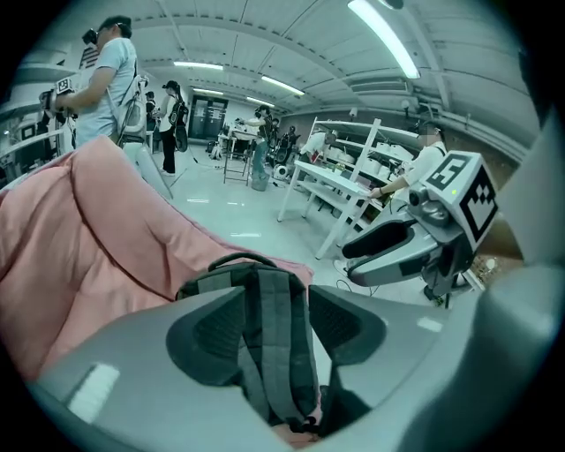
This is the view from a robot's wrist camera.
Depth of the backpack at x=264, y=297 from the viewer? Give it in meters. Depth: 0.265 m.
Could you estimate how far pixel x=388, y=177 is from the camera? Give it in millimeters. Roughly 1756 mm from the viewpoint.
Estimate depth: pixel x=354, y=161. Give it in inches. 98.1 in.
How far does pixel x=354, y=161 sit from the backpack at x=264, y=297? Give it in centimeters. It comes to 316.4 cm.
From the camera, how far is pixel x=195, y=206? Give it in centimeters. 154.5 cm, roughly.
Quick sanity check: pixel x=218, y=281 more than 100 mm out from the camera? Yes
